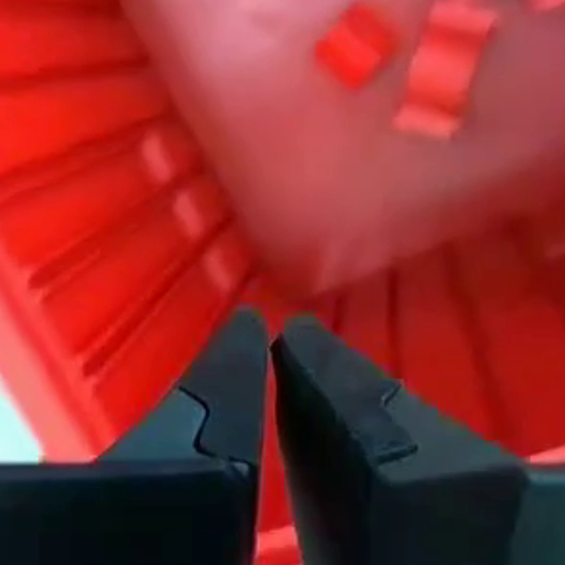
What's the minimum gripper opening that fits around the block near (358, 49) (centimeters)? My estimate is 3.2cm.
How far off is the block near (358, 49) from whoever took this picture (centimeters)? Somewhere near 25.4cm.
